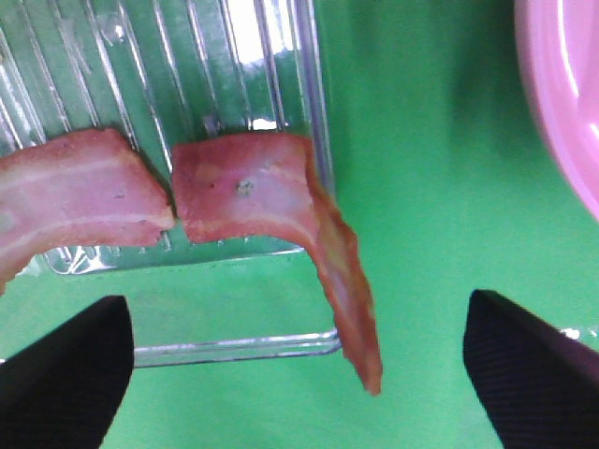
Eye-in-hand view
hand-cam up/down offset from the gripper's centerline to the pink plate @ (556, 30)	7.2 centimetres up.
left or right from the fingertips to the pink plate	Right.
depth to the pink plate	13.2 centimetres.
